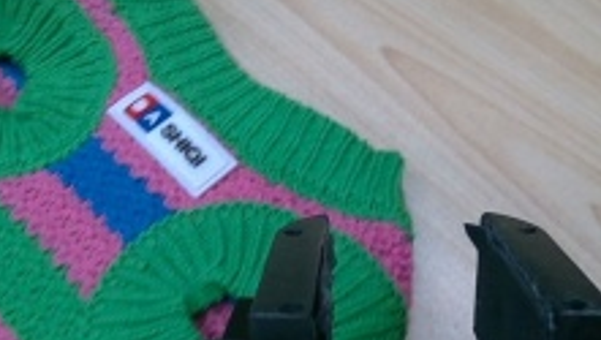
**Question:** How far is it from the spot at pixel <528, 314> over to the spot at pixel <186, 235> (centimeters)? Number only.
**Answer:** 9.2

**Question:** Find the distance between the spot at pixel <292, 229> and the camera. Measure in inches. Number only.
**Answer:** 3.7

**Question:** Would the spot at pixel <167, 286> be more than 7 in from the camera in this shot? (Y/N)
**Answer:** N

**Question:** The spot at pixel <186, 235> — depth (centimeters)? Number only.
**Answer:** 14.4

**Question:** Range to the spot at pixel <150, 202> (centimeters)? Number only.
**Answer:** 15.0

